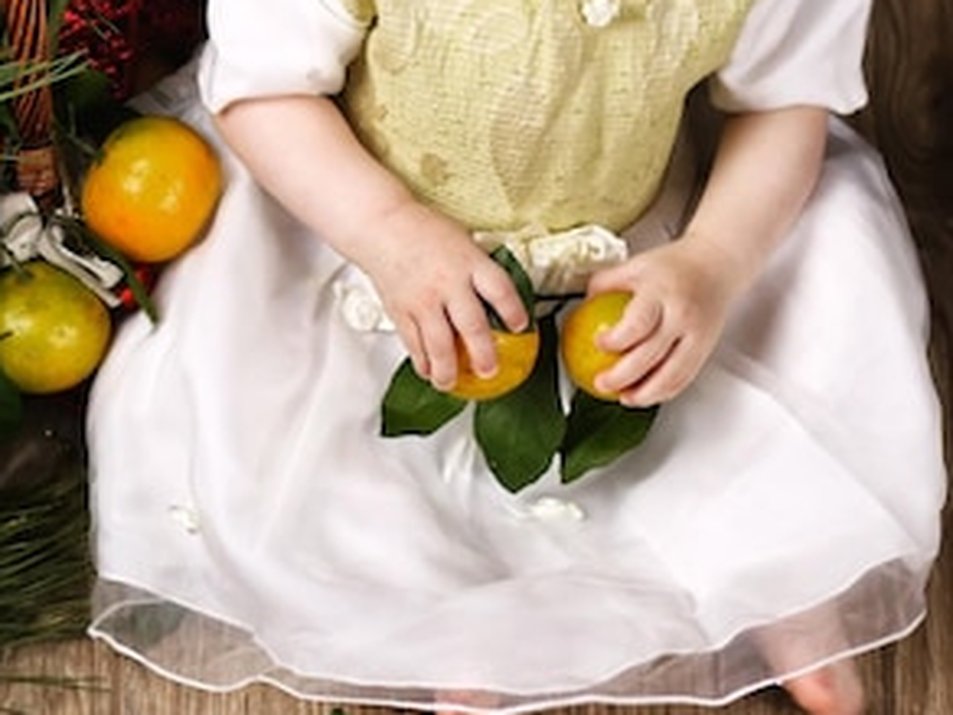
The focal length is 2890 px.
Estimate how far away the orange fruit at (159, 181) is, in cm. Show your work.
Opposite edges: (151, 115), (151, 265)
Real size: about 8.4 cm
Apparent size = 265 - 115 = 150 px
Depth = focal length * real size / apparent size = 2890 * 8.4 / 150 = 161.8 cm
